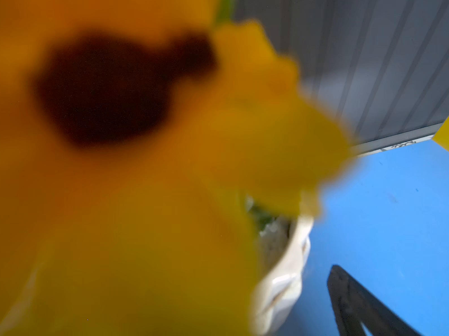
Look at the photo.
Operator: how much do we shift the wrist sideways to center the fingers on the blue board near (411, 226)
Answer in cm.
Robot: right 12.9
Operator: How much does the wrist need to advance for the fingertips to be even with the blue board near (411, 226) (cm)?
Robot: 4.2
